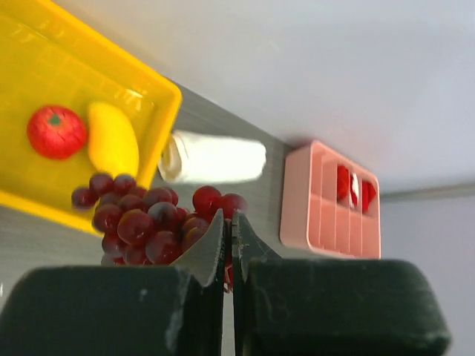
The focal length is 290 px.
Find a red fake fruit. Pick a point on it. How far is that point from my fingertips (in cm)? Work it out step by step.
Where the fingertips would meet: pixel (231, 215), depth ≈ 14.9 cm
Red fake fruit: pixel (56, 133), depth ≈ 32.9 cm
Ahead = object depth − fingertip depth = 32.9 − 14.9 = 18.0 cm
Right of the fingertips ≈ -20.4 cm
Down from the fingertips ≈ -7.1 cm
Distance = √(ahead² + right² + down²) = √(18.0² + (-20.4)² + (-7.1)²) = 28.1 cm
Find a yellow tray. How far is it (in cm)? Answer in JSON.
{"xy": [56, 61], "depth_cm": 39.7}
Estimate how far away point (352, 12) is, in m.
0.348
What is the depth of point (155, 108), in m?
0.471
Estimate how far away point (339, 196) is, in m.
0.704
